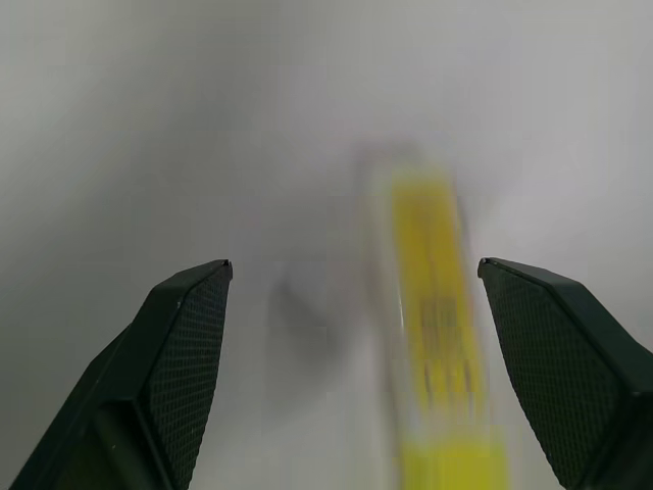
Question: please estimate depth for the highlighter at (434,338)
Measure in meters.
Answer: 0.117 m

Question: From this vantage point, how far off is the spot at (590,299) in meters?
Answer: 0.070 m

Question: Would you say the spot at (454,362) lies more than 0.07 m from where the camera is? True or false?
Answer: true

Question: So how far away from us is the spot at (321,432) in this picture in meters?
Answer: 0.113 m

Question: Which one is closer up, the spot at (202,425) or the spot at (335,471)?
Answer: the spot at (202,425)

